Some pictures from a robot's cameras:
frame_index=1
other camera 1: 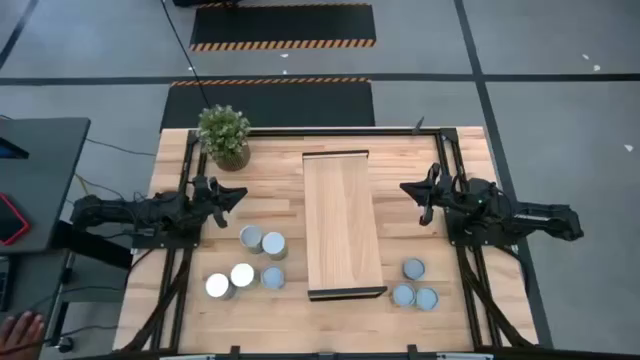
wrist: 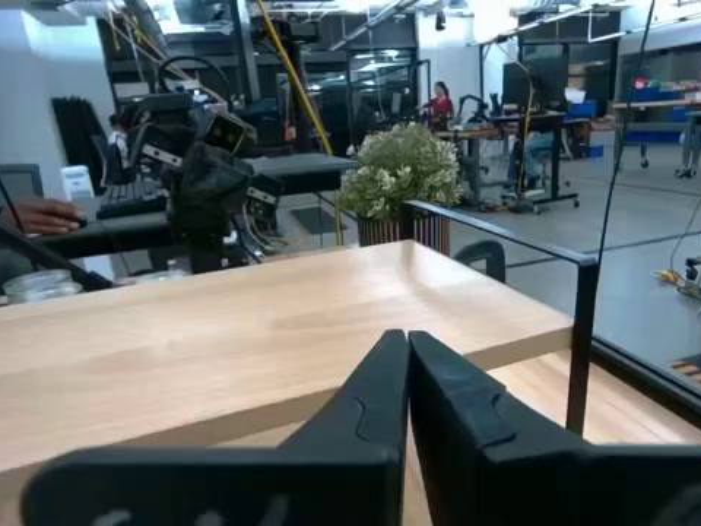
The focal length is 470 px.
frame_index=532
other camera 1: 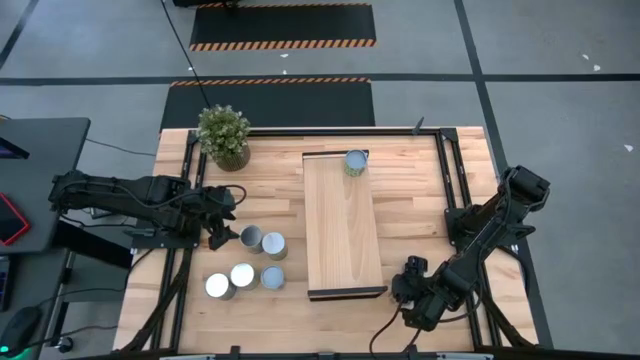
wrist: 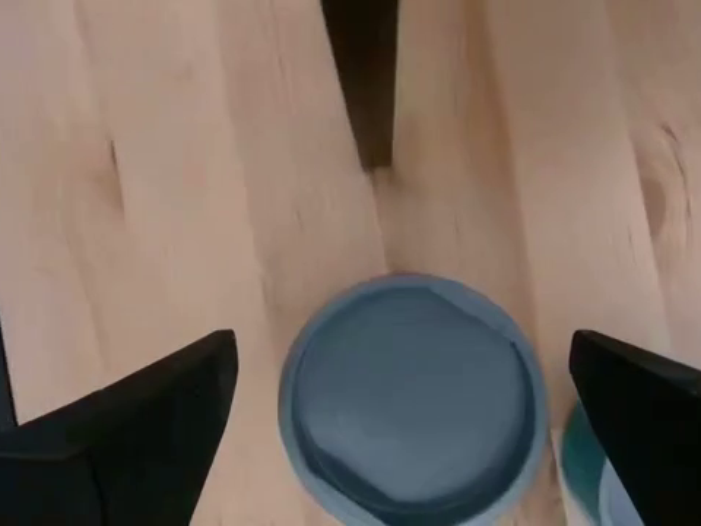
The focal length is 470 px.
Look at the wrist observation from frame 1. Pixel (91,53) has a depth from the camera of 4.55m.
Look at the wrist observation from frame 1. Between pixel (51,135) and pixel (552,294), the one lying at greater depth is pixel (51,135).
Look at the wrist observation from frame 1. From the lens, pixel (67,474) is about 0.04m away.
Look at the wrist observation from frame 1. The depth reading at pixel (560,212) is 4.67m.
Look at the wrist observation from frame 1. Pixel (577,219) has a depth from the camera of 4.37m.
